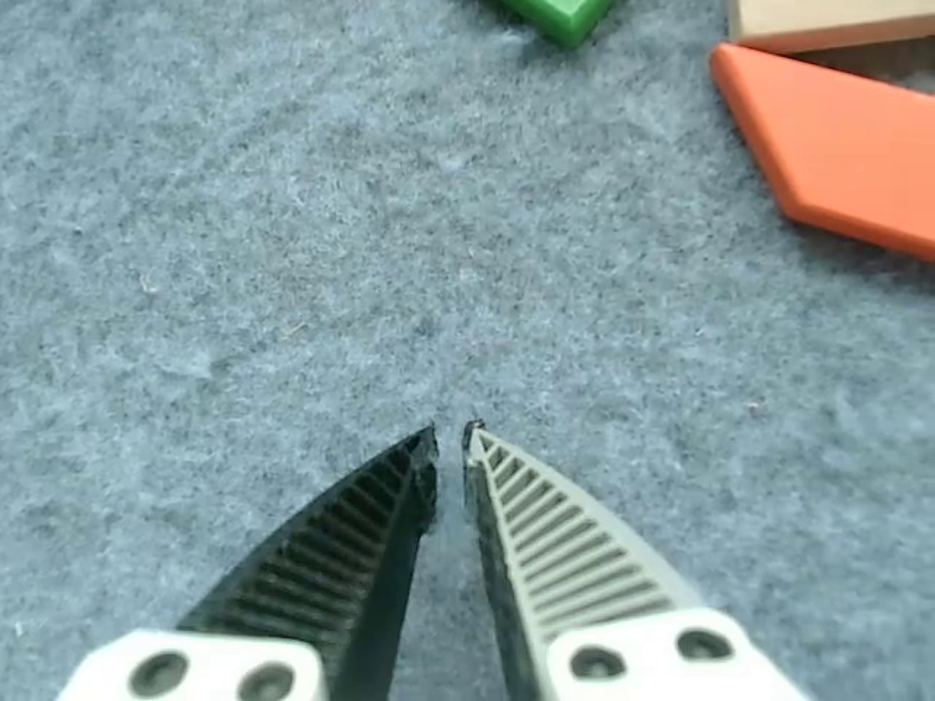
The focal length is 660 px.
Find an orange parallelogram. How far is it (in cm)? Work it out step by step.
Location: (842, 142)
Edge pixels: (806, 222), (845, 73)
Size in the image = √((845 - 806)² + (222 - 73)²) = 154 px
Real size ≈ 2.6 cm
Depth = focal length × real size / size in the image = 660 × 2.6 / 154 = 11.1 cm
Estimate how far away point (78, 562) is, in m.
0.146
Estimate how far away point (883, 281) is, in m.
0.119
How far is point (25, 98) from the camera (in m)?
0.156
